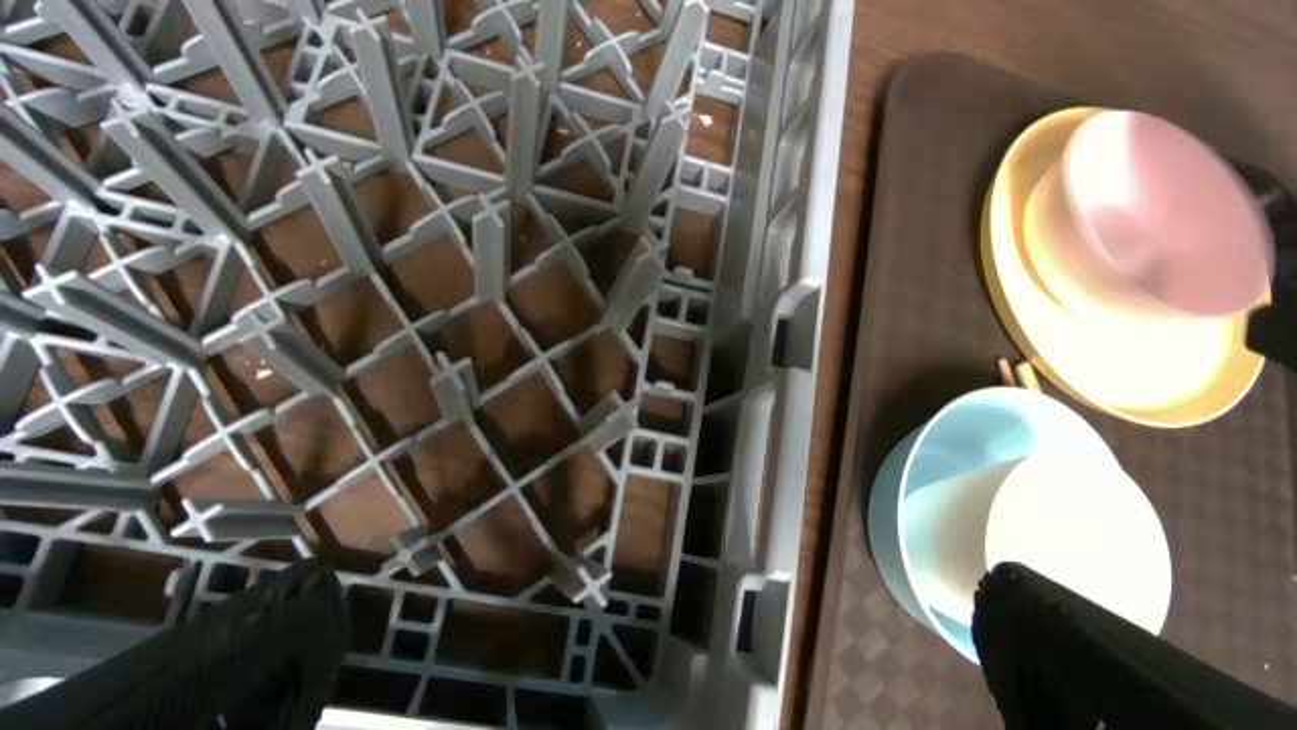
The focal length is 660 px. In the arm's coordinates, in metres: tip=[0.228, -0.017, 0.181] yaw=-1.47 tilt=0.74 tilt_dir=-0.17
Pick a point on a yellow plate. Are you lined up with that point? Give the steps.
Yellow plate: pixel (1160, 368)
Spot straight below the gripper: (541, 556)
Error right in the image: about 0.334 m
Error up in the image: about 0.100 m
Image right, in the arm's axes = (cos(yaw), sin(yaw)) = (cos(-1.47), sin(-1.47)) = (0.101, -0.995)
Image up, in the arm's axes = (-sin(yaw), cos(yaw)) = (0.995, 0.101)
Move = error right * image right + error up * image up = 0.334 * (0.101, -0.995) + 0.100 * (0.995, 0.101) = (0.133, -0.322) m
Target = tip + move = (0.228, -0.017) + (0.133, -0.322) = (0.361, -0.339) m
Distance to move = sqrt(0.133^2 + (-0.322)^2) = 0.348 m
Lined up (within 0.02 m)? 0.348 >= 0.02, so no
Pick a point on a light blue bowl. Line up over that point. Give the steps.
Light blue bowl: pixel (1002, 424)
Spot straight below the gripper: (541, 556)
Error right in the image: about 0.204 m
Error up in the image: about 0.059 m
Image right, in the arm's axes = (cos(yaw), sin(yaw)) = (cos(-1.47), sin(-1.47)) = (0.101, -0.995)
Image up, in the arm's axes = (-sin(yaw), cos(yaw)) = (0.995, 0.101)
Move = error right * image right + error up * image up = 0.204 * (0.101, -0.995) + 0.059 * (0.995, 0.101) = (0.079, -0.197) m
Target = tip + move = (0.228, -0.017) + (0.079, -0.197) = (0.307, -0.214) m
Distance to move = sqrt(0.079^2 + (-0.197)^2) = 0.212 m
Lined up before the move (within 0.02 m)? 0.212 >= 0.02, so no
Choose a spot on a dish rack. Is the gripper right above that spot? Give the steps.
Dish rack: pixel (240, 436)
Spot straight below the gripper: (541, 556)
Error right in the image: about -0.119 m
Error up in the image: about 0.044 m
Image right, in the arm's axes = (cos(yaw), sin(yaw)) = (cos(-1.47), sin(-1.47)) = (0.101, -0.995)
Image up, in the arm's axes = (-sin(yaw), cos(yaw)) = (0.995, 0.101)
Move = error right * image right + error up * image up = -0.119 * (0.101, -0.995) + 0.044 * (0.995, 0.101) = (0.032, 0.123) m
Target = tip + move = (0.228, -0.017) + (0.032, 0.123) = (0.260, 0.106) m
Distance to move = sqrt(0.032^2 + 0.123^2) = 0.127 m
Lined up (within 0.02 m)? 0.127 >= 0.02, so no
